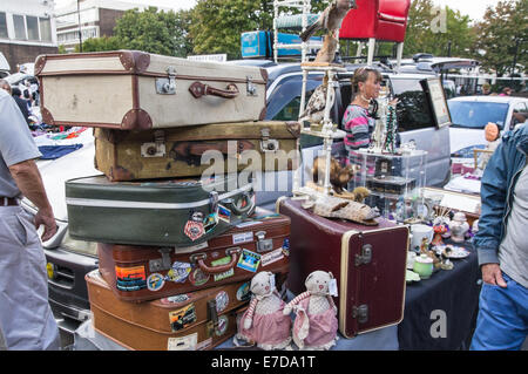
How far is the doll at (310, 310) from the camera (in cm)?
181.0
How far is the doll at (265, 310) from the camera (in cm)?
182.4
